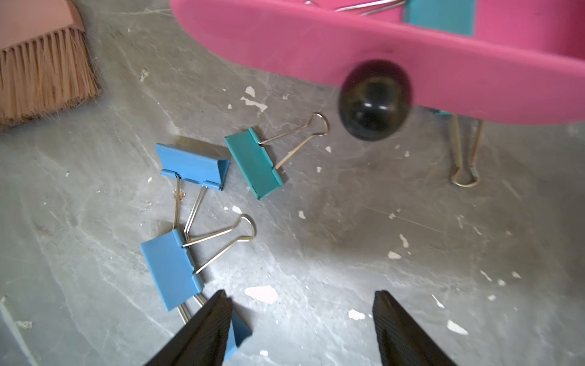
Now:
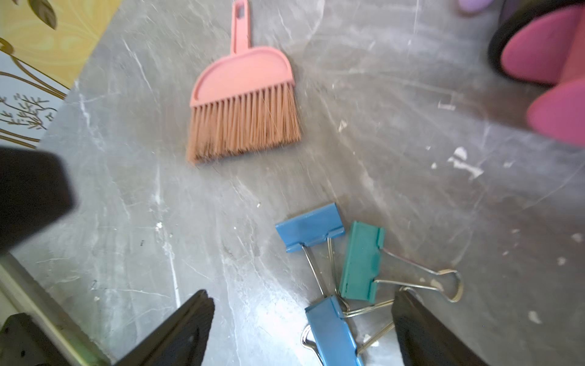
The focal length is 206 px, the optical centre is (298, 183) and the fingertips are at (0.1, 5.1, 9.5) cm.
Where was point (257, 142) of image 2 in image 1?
[42, 104]
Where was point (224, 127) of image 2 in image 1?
out of view
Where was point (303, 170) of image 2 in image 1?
[109, 129]
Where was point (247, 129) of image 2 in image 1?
[27, 89]
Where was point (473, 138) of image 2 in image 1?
[259, 76]
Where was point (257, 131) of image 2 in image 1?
[41, 90]
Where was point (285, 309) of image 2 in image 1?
[112, 266]
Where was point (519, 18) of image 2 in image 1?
out of view
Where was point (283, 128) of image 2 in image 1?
[70, 84]
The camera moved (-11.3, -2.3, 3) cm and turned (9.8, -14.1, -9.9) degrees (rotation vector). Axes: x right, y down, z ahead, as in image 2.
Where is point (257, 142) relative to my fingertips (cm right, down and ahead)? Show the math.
In image 1: (42, 104)
Lens distortion: small
With the camera's turn undone = (42, 104) rotated by (-9.8, 14.1, 9.9) degrees = (160, 126)
Disparity in x = 160 − 257 = -97 px
Pixels from centre = 160 − 298 = -138 px
Depth = (focal length × move right − pixels from centre × move ahead) / disparity = (206 × (-11.3) − (-138) × 3) / (-97) = (-2327.8 − (-414)) / (-97) = -1913.8 / (-97) = 19.7 cm
Right of the camera ≈ -3.9 cm
Down from the camera ≈ -3.7 cm
Offset = (right, down, depth) − fingertips = (-3.9, -3.7, 19.7) − (0.1, 5.1, 9.5) = (-4.0, -8.8, 10.2) cm
Would closing now pinch that exact spot? no
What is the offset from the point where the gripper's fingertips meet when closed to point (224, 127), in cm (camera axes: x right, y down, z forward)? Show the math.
In image 1: out of view, so can't triangulate
Depth by eye ≈ 21.2 cm
Right of the camera ≈ -7.7 cm
Down from the camera ≈ -5.4 cm
Offset = (right, down, depth) − fingertips = (-7.7, -5.4, 21.2) − (0.1, 5.1, 9.5) = (-7.8, -10.5, 11.7) cm
Would closing now pinch that exact spot? no
